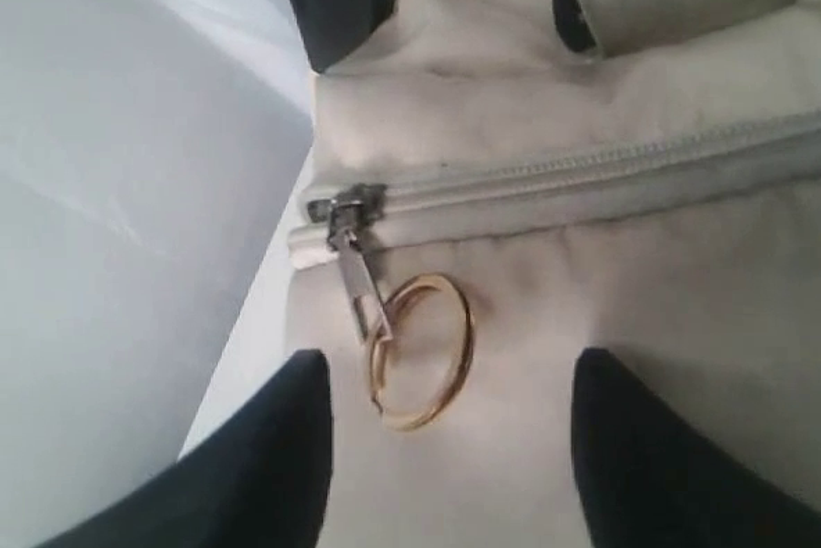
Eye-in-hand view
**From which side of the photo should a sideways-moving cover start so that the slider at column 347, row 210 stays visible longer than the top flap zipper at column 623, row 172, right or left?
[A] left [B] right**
[B] right

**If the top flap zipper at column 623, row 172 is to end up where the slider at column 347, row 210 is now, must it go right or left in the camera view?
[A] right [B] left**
[B] left

